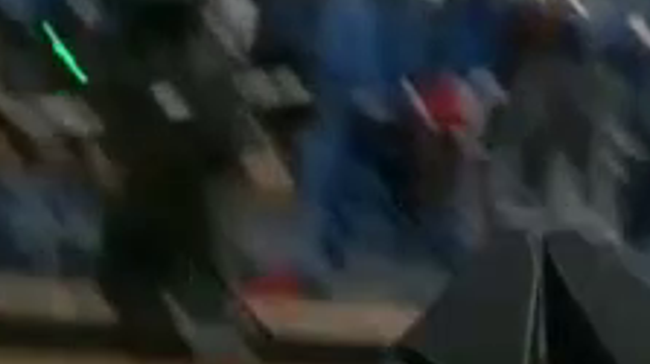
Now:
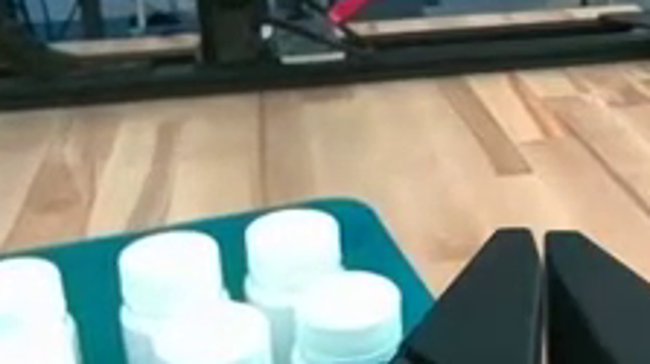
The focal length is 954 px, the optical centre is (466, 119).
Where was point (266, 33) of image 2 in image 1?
[165, 297]
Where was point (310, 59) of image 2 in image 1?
[205, 328]
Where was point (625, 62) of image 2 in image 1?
out of view
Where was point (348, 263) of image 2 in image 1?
out of view
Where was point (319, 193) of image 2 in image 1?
out of view
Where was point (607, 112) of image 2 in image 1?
out of view
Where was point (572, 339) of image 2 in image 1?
on the gripper
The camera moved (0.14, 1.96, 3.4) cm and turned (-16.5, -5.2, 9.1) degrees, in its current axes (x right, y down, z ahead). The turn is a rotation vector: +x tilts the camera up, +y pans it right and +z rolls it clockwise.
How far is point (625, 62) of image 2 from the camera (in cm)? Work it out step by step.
Same point in image 1: out of view, so can't triangulate
Depth ≈ 79.7 cm
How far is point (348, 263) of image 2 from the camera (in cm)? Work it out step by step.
Same point in image 1: out of view, so can't triangulate
Depth ≈ 39.0 cm
